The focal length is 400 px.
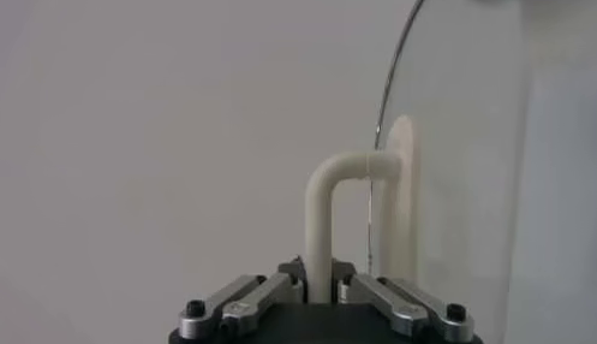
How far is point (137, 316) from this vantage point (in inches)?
22.68

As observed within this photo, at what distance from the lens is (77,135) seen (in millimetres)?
557

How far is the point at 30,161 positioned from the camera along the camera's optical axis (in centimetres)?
56.0

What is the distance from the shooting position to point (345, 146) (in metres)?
0.564

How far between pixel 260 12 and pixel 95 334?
521 millimetres

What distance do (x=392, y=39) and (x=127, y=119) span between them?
390 mm

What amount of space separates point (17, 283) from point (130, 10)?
0.424m

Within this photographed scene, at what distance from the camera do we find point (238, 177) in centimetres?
56.4

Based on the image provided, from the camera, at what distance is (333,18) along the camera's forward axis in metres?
0.550

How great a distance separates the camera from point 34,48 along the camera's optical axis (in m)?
0.541

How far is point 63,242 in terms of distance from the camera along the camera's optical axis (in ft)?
1.866

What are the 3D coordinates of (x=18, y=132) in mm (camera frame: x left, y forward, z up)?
(396, 555, 55)

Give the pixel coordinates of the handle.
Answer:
[322,211]

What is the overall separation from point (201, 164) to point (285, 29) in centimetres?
22.3

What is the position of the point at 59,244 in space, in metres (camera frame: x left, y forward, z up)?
(0.346, 0.569, -0.105)
